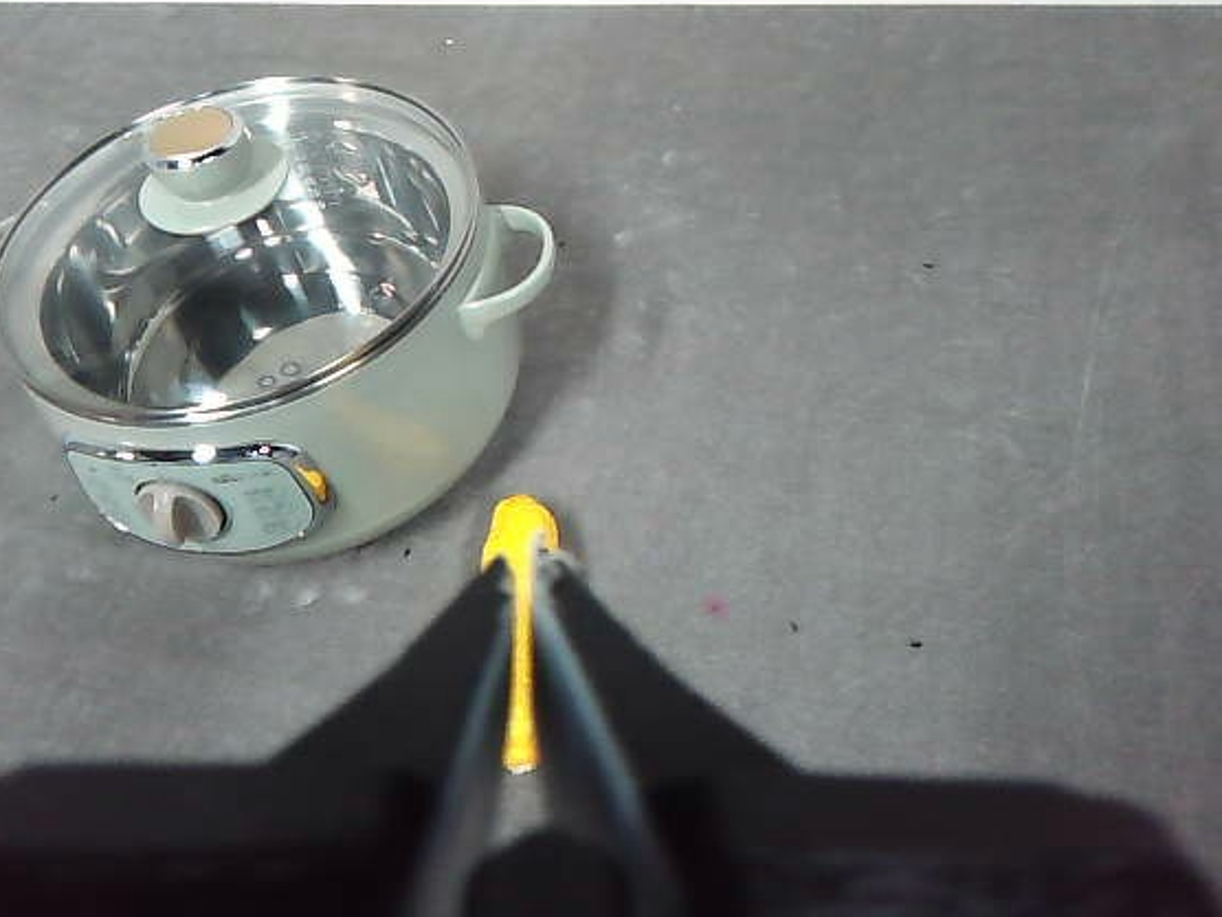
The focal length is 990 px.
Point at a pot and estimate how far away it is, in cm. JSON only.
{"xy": [251, 306], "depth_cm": 58.4}
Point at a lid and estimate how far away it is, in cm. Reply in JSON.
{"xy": [130, 295], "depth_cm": 53.6}
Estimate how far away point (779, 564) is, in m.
0.477
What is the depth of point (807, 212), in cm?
62.6
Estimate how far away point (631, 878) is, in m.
0.076
